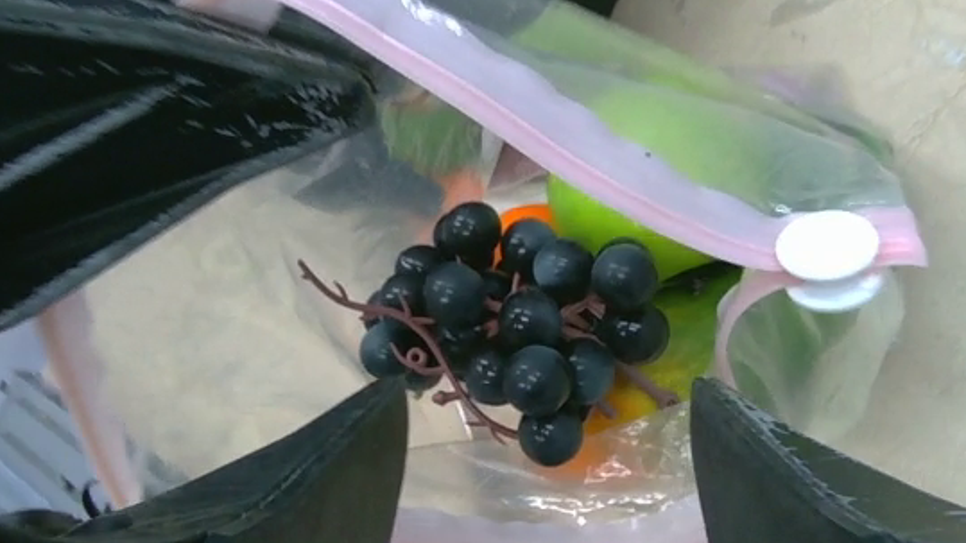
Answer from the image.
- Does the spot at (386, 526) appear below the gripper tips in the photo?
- Yes.
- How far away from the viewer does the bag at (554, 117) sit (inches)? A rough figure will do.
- 5 inches.
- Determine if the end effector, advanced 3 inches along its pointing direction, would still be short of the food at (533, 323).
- No.
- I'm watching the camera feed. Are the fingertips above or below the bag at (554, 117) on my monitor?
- Below.
